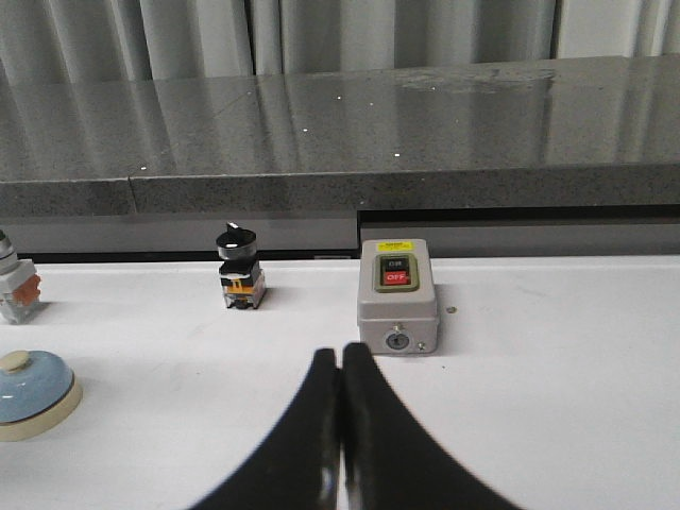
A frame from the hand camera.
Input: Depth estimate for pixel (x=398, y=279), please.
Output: Looks like 39.6 cm.
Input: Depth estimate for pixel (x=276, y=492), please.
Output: Looks like 6.3 cm.
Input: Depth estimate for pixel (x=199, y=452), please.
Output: Looks like 33.0 cm.
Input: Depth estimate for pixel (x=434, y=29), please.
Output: Looks like 109.8 cm.
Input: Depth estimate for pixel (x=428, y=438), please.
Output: Looks like 7.7 cm.
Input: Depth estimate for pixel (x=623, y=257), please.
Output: Looks like 50.8 cm.
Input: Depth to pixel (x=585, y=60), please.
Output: About 99.2 cm.
